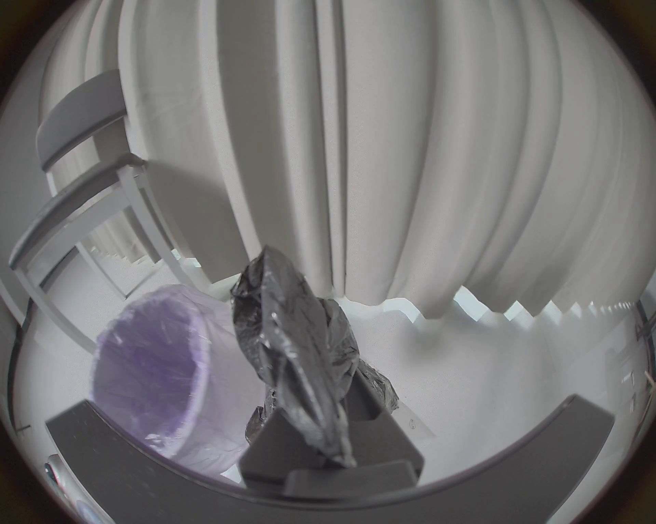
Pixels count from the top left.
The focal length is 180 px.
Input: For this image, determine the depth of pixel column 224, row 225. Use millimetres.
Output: ~428 mm
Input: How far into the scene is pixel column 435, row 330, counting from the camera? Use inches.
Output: ~15.9 in
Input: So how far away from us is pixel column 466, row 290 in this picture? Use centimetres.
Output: ~44.4 cm
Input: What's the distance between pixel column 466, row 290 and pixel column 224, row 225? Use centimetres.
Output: ~71.3 cm
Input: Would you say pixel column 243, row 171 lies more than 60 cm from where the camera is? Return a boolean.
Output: false
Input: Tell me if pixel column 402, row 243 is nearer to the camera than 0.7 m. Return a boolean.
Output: true
